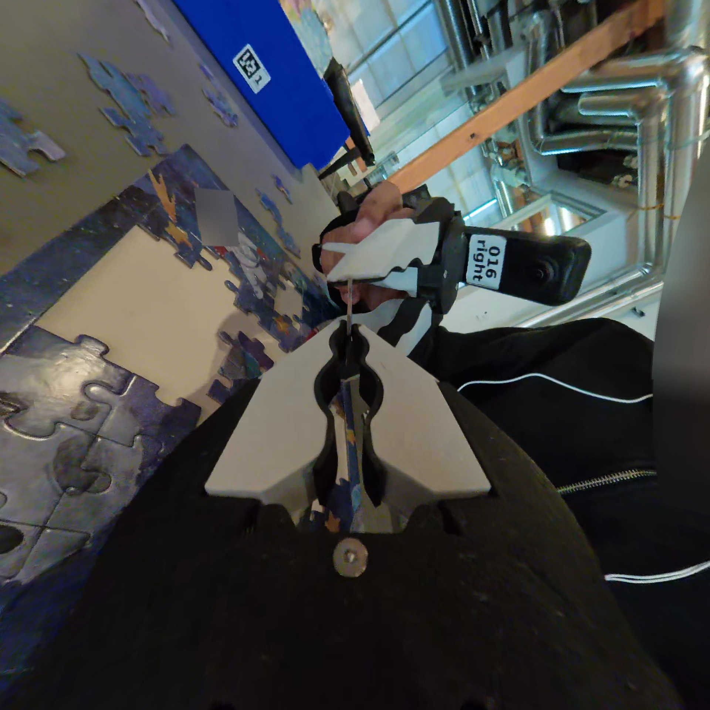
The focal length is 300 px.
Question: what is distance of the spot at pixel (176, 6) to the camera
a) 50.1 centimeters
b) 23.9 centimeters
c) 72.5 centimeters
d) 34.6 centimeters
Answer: d

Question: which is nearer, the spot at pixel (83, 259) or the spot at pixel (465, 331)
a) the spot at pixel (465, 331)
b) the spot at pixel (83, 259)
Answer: b

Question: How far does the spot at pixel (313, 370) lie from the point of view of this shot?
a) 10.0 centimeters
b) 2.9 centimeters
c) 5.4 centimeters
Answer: a

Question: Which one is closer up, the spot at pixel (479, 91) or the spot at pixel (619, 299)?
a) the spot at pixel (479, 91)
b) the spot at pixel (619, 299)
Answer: b

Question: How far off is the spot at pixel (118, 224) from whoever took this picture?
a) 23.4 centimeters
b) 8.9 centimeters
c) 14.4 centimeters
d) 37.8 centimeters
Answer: c

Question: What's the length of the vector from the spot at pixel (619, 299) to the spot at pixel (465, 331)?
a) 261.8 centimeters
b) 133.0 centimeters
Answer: b

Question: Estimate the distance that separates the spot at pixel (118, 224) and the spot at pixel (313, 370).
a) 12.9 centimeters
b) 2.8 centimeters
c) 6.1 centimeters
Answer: a

